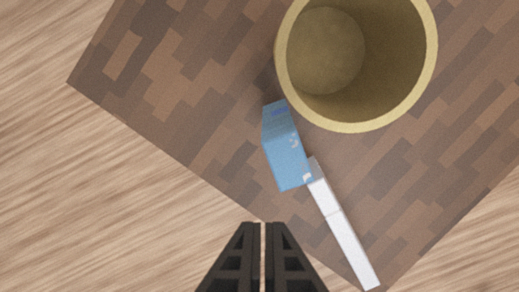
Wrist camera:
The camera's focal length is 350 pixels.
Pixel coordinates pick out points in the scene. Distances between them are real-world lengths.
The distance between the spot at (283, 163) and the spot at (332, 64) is 9.6 cm.
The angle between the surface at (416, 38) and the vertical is 1°.
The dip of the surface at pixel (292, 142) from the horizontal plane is 0°.
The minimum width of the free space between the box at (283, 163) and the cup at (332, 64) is 0.6 cm.
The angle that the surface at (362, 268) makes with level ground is 0°.
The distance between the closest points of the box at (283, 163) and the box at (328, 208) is 2.1 cm.
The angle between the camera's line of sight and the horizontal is 74°.
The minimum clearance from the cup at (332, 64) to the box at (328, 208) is 3.8 cm.
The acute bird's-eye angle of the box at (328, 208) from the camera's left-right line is 61°.
